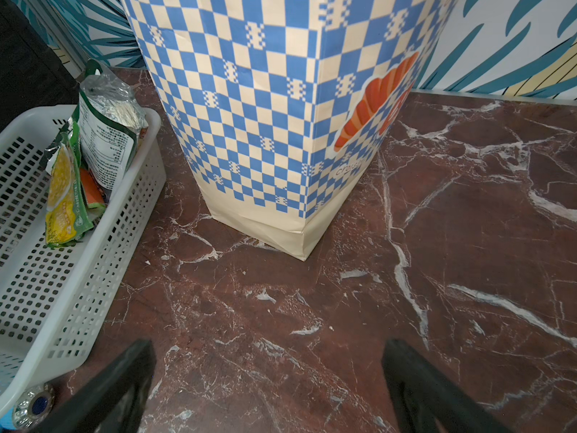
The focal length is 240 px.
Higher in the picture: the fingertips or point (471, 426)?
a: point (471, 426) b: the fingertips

b

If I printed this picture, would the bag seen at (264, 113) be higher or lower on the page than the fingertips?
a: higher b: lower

a

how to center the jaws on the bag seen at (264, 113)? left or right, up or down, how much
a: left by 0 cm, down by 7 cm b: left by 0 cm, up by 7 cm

b

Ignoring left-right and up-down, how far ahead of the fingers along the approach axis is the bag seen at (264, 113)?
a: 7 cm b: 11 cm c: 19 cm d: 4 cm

b

